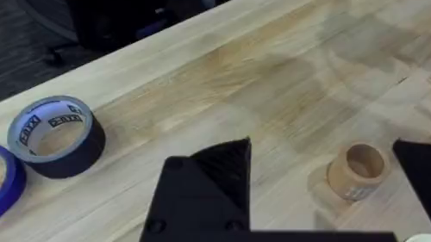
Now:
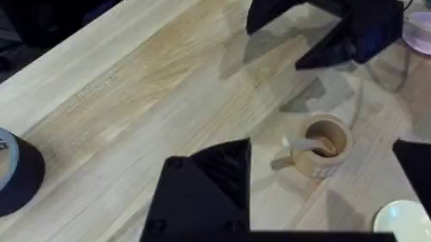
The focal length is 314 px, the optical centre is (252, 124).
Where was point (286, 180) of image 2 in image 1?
[319, 196]
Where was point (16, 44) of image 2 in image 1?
[72, 44]
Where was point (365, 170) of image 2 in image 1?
[396, 200]
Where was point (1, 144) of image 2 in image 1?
[73, 116]
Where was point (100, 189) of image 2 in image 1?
[150, 171]
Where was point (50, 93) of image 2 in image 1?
[120, 81]
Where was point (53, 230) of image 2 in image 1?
[102, 199]
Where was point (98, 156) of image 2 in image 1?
[153, 142]
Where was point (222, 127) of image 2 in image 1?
[267, 138]
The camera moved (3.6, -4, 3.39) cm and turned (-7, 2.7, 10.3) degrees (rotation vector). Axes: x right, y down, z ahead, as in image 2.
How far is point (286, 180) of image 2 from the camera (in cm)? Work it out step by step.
Same point in image 1: (319, 196)
Lens distortion: small
With the camera's turn undone = (319, 196) rotated by (7, -2.7, -10.3) degrees = (311, 145)
Disparity in y = 145 - 180 = -35 px
Pixels from centre = 145 - 124 = 21 px
Depth = (focal length * move down - pixels from centre * move ahead) / disparity = (314 * (-4) - 21 * 3.39) / (-35) = (-1256 - 71.19) / (-35) = -1327.19 / (-35) = 37.9 cm
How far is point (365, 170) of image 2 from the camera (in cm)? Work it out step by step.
Same point in image 1: (396, 200)
Lens distortion: small
With the camera's turn undone = (396, 200) rotated by (7, -2.7, -10.3) degrees = (384, 135)
Disparity in y = 135 - 170 = -35 px
Pixels from centre = 135 - 124 = 11 px
Depth = (focal length * move down - pixels from centre * move ahead) / disparity = (314 * (-4) - 11 * 3.39) / (-35) = (-1256 - 37.29) / (-35) = -1293.29 / (-35) = 37.0 cm
